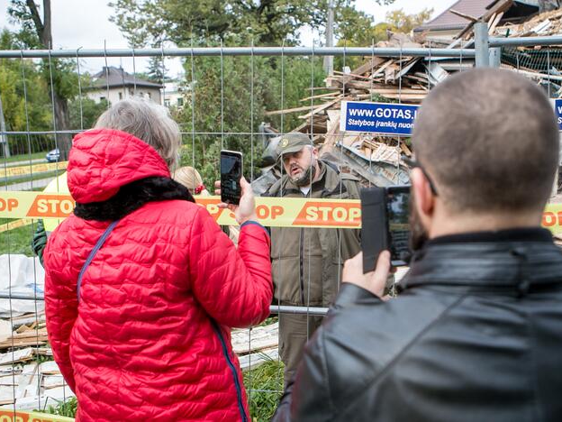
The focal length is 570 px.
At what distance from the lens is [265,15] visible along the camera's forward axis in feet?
102

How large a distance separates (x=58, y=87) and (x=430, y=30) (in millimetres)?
16523

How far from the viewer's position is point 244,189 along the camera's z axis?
7.85 ft

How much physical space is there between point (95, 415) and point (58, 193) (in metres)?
1.86

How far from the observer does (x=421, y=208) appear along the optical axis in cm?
116

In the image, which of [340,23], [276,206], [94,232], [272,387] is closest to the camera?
[94,232]

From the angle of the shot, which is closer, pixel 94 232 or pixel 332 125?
pixel 94 232

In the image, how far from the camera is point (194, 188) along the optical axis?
4.40 meters

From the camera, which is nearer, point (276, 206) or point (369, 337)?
point (369, 337)

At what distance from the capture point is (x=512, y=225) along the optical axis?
108cm

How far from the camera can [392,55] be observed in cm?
320

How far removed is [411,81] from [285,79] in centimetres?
673

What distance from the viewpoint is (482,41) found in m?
3.04

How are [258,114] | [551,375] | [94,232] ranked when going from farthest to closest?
[258,114], [94,232], [551,375]

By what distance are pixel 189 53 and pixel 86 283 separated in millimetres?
1649

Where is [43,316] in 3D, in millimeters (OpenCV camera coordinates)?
(-2810, 1244, 6956)

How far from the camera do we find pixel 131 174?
6.42ft

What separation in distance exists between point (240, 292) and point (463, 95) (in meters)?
1.18

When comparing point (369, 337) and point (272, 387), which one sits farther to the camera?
point (272, 387)

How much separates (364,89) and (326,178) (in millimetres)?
7056

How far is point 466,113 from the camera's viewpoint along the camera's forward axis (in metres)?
1.06

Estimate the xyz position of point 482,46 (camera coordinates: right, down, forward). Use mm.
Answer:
(1079, -882, 3038)

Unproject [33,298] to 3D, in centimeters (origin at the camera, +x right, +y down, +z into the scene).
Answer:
(-142, 50, 339)
